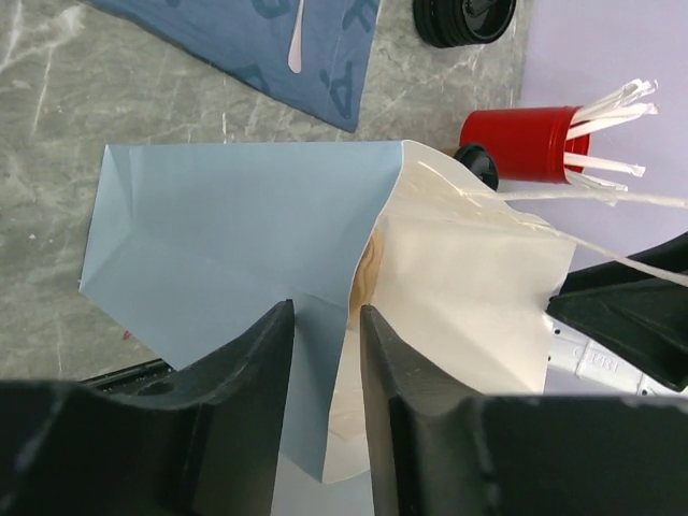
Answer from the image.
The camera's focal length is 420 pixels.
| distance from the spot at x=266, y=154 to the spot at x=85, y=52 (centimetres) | 20.3 |
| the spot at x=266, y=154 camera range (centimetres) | 18.4 |
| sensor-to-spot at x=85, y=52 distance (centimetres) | 28.8 |
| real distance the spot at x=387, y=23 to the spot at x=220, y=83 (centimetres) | 23.6 |
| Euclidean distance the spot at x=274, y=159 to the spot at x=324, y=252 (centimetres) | 5.5 |
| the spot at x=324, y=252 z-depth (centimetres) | 14.9 |
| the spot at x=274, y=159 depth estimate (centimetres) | 18.0 |
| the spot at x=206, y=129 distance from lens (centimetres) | 36.0 |
